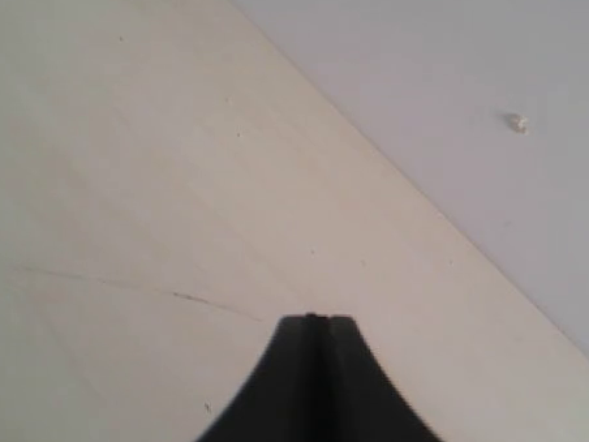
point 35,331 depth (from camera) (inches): 11.4
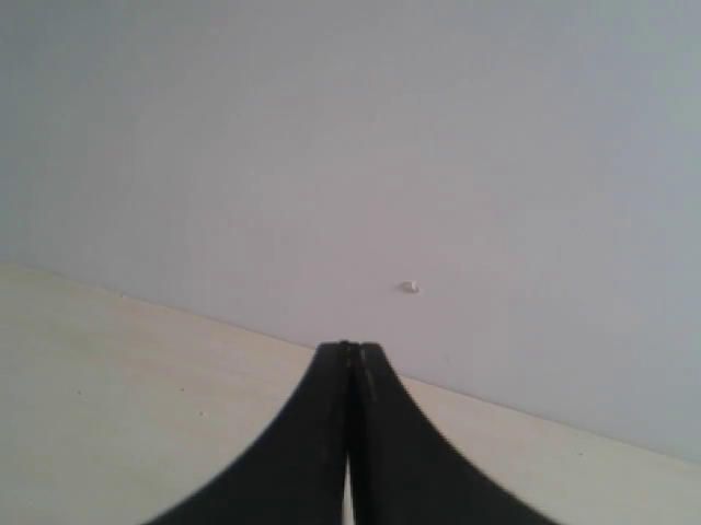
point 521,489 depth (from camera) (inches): 22.8
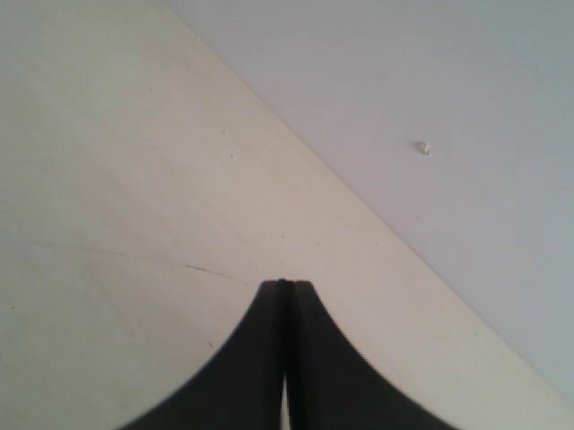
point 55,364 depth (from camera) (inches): 9.7
